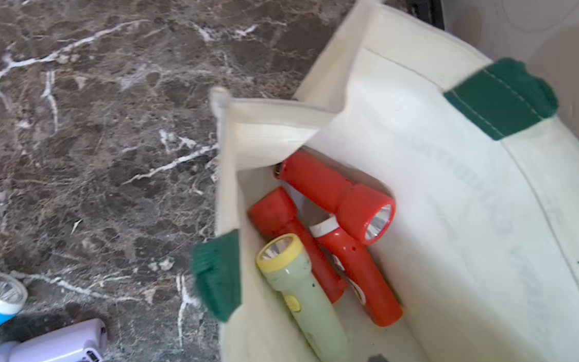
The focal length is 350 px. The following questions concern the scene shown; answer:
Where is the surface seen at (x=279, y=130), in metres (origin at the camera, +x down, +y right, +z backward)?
(-0.027, -0.007, -0.195)

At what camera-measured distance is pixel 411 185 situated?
0.302 metres

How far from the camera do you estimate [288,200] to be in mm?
358

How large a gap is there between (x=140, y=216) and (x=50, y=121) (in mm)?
149

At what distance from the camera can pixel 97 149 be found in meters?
0.364

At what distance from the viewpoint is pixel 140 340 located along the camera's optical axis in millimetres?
351

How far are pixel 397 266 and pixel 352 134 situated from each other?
0.131 m

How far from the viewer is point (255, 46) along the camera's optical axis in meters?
0.409

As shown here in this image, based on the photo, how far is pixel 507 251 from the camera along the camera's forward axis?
0.833 feet

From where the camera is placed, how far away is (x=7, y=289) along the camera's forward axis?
0.314 metres

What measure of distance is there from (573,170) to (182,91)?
0.338 meters

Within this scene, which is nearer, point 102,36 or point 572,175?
point 572,175

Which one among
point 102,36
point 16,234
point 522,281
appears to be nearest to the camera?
point 522,281

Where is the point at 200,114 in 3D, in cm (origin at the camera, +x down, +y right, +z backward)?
(-7.3, -10.5, -38.9)

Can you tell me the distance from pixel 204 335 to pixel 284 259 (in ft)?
0.460

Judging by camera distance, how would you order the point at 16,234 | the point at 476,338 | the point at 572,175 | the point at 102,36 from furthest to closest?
the point at 102,36 → the point at 16,234 → the point at 476,338 → the point at 572,175

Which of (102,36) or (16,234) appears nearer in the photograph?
(16,234)

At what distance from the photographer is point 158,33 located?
39.2 cm

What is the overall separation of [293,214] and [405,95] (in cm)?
15.9

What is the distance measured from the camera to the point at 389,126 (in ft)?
0.915

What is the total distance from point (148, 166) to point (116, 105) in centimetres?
7.8

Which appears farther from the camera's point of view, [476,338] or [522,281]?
[476,338]

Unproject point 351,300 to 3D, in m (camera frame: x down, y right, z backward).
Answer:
(0.116, 0.060, -0.378)
